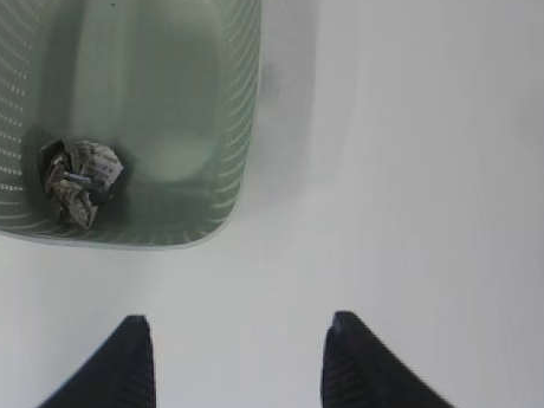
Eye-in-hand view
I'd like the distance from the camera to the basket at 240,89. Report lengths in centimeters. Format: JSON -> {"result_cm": 36.7}
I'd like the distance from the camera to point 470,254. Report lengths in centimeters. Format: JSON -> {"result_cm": 40.7}
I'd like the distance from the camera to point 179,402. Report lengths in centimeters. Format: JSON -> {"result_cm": 36.7}
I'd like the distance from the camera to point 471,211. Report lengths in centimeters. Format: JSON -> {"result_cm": 41.1}
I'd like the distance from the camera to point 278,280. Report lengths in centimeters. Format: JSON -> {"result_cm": 38.6}
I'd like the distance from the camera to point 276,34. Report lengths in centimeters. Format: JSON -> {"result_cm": 41.1}
